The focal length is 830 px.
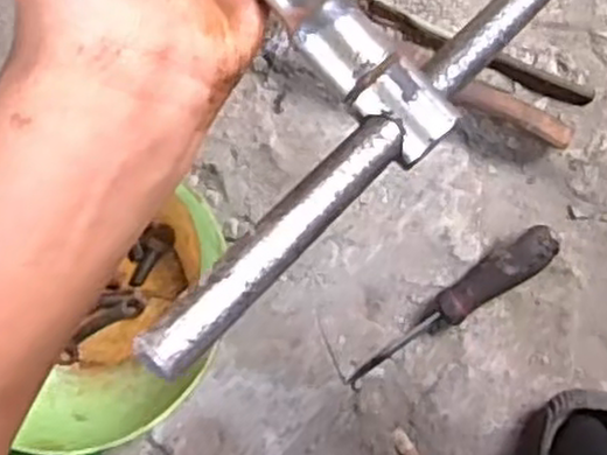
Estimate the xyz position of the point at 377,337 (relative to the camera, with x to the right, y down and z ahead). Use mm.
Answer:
(56, 79, 608)

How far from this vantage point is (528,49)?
1.945ft

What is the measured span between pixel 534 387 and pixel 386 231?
157 millimetres

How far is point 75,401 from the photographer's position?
2.003 ft

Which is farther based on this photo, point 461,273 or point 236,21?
point 461,273

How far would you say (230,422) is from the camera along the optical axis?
24.07 inches

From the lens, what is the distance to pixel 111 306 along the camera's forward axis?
0.616 m

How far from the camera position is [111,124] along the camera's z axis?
23.3 centimetres

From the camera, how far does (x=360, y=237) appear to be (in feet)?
2.004

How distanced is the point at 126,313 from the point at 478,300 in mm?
249

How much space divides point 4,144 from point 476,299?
1.343ft

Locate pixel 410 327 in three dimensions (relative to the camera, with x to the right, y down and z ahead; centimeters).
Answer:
(8.0, 7.3, 61.4)

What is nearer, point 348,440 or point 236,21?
point 236,21

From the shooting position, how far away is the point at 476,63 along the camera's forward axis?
25.0cm

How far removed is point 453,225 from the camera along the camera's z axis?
0.600 m

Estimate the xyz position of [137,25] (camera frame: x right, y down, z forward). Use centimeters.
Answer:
(-4.3, -5.4, 22.4)

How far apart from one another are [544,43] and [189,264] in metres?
0.307

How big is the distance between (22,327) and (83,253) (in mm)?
28

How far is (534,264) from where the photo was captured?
567 mm

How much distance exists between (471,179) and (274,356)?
0.189m
